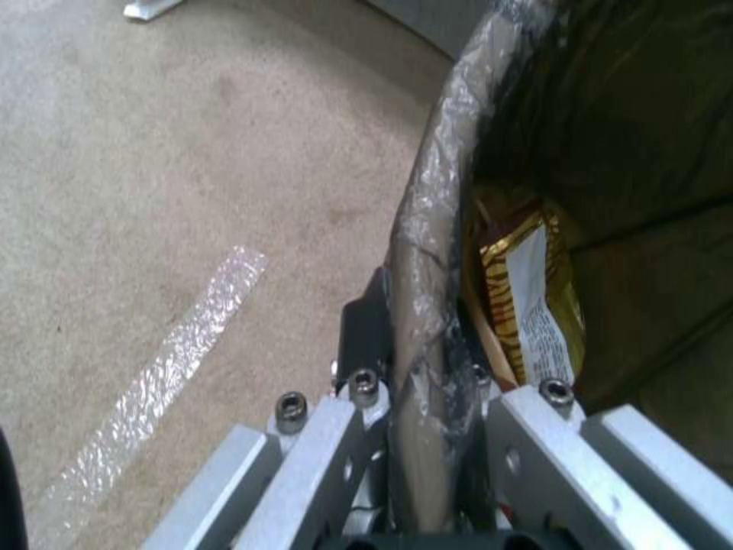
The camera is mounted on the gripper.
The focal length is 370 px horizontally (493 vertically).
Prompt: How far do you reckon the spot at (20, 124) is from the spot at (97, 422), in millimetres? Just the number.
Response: 358

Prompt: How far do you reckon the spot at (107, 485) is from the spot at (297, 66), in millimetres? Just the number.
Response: 488

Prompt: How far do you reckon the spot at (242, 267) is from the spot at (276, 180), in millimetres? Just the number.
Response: 108

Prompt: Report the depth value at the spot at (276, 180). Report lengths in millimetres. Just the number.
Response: 504

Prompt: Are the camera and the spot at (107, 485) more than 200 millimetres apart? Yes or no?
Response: Yes

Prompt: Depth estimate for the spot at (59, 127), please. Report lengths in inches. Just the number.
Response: 20.1

